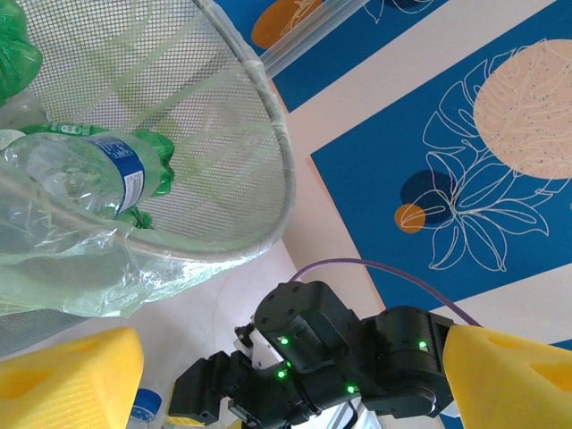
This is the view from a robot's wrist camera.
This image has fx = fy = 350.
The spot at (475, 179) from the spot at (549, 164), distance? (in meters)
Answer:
0.118 meters
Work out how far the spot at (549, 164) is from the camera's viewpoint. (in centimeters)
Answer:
61.2 centimeters
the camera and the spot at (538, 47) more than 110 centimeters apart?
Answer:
No
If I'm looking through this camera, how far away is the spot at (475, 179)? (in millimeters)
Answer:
665 millimeters
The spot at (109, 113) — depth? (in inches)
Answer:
13.8 inches
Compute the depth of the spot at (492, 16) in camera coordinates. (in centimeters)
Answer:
62.6 centimeters
